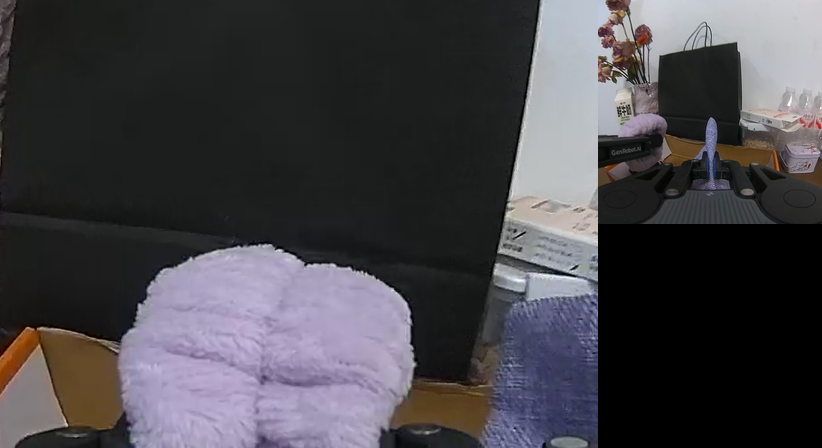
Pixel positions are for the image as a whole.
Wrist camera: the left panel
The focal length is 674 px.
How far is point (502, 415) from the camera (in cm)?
20.0
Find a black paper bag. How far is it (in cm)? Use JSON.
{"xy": [272, 104], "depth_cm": 30.7}
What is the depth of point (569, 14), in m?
0.396
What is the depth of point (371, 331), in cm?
12.3
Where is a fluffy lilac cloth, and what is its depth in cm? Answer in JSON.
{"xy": [265, 348], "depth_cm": 11.6}
